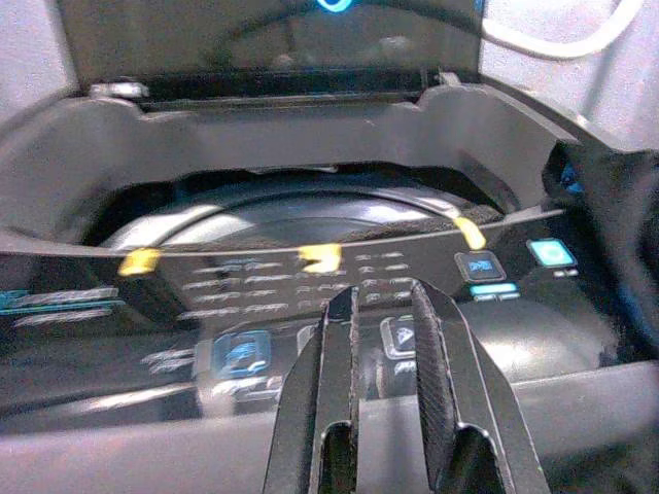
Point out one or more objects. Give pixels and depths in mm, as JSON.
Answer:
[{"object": "control panel", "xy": [257, 283], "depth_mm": 190}]

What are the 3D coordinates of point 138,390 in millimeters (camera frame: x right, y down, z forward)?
(-73, 54, 155)

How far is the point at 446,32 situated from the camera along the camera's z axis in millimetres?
449

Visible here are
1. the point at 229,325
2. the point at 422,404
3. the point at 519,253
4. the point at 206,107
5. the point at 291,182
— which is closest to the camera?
the point at 422,404

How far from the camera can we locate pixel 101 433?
145mm

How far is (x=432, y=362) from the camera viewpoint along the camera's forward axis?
8.1cm

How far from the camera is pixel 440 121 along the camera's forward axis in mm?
450

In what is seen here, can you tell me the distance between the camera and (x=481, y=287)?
0.620ft

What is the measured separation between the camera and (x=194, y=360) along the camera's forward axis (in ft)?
0.535

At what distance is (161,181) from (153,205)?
0.106 feet

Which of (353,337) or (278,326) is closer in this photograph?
(353,337)

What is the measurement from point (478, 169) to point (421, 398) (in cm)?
38.8

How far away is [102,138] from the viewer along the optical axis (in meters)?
0.404

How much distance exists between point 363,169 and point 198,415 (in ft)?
1.297

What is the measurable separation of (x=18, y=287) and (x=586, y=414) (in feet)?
0.798

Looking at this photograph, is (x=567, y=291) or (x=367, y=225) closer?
(x=567, y=291)

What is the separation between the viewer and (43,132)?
34.3 cm

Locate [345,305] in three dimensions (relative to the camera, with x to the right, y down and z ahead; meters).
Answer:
(0.002, 0.014, 0.099)
